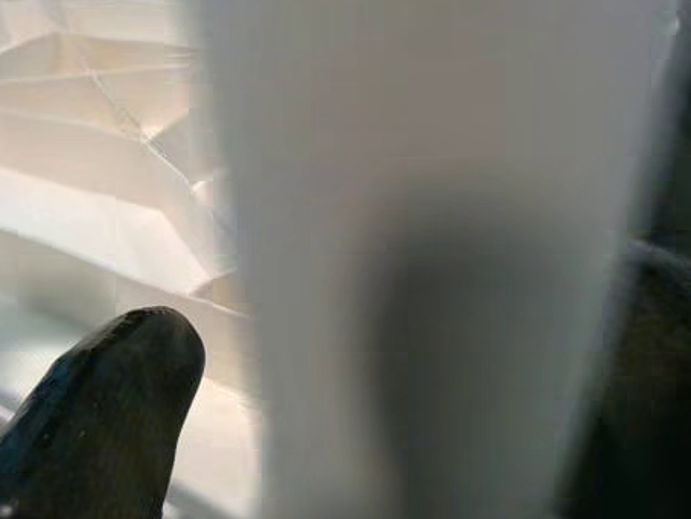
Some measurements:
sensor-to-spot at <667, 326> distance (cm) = 8
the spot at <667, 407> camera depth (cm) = 8
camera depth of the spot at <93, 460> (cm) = 7
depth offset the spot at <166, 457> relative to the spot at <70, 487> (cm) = 2
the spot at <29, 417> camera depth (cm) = 7
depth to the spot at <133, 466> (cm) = 7
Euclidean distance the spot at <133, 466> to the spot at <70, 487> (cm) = 1
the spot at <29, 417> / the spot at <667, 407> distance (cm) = 7
